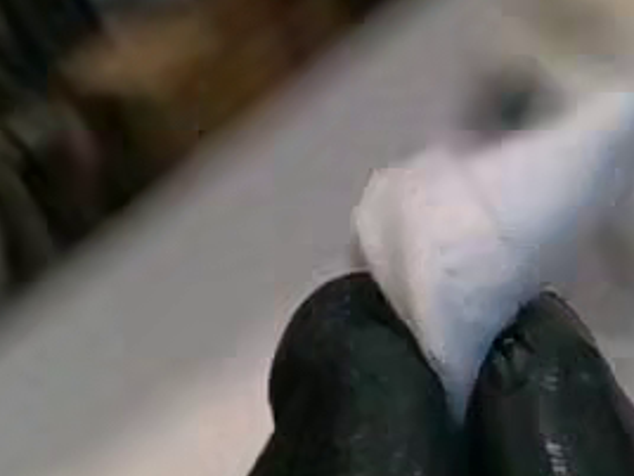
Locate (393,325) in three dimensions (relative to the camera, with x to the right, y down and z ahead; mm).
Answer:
(6, 7, 74)

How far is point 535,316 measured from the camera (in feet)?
0.245

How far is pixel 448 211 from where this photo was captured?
0.262 feet

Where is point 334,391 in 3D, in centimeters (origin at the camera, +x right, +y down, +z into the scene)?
(0.1, 1.1, 6.8)

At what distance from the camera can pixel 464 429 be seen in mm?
70

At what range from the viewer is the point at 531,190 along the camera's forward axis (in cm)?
8.6

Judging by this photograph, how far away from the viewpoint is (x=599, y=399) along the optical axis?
6.8cm

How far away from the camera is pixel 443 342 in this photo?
0.073 m

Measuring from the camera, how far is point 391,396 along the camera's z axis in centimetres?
6.8

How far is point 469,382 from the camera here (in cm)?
7.2

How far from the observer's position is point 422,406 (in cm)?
6.8
